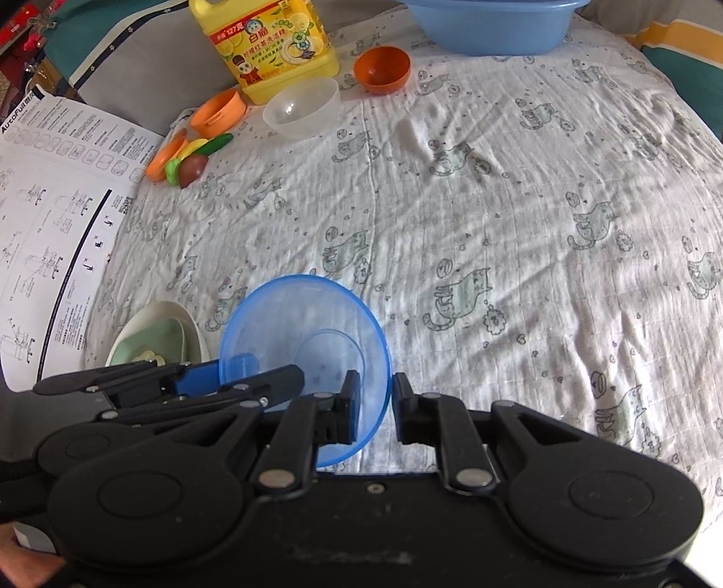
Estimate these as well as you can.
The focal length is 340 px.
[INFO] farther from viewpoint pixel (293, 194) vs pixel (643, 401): pixel (293, 194)
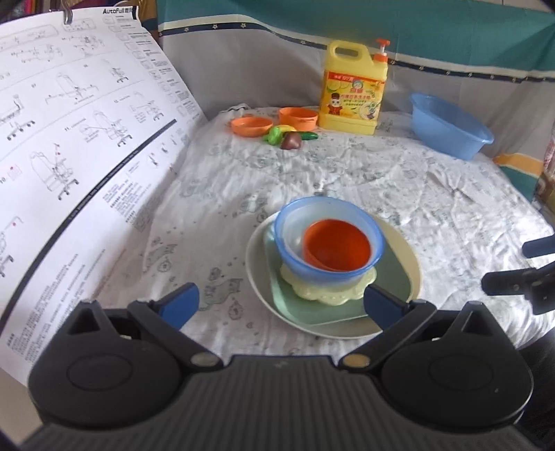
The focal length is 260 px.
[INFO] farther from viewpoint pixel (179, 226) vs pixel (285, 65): pixel (285, 65)
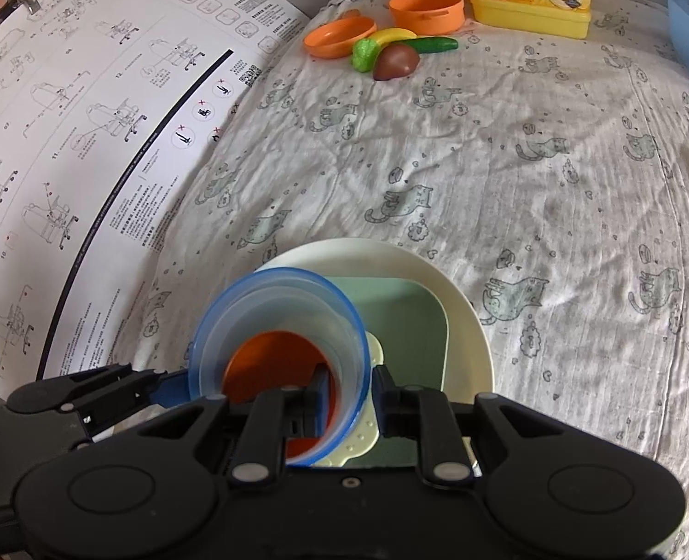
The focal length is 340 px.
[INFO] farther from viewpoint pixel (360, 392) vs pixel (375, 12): pixel (375, 12)
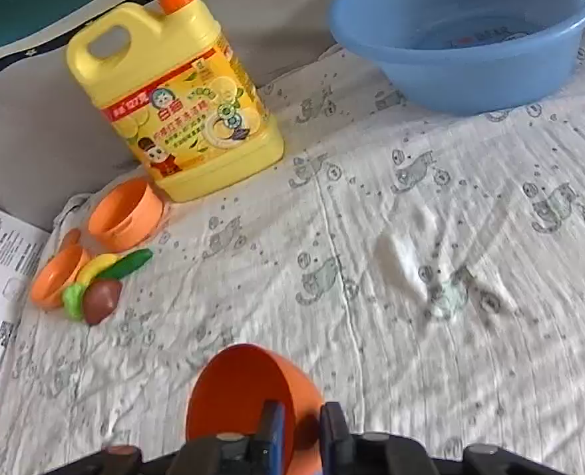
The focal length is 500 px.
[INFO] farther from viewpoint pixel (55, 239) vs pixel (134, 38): pixel (55, 239)
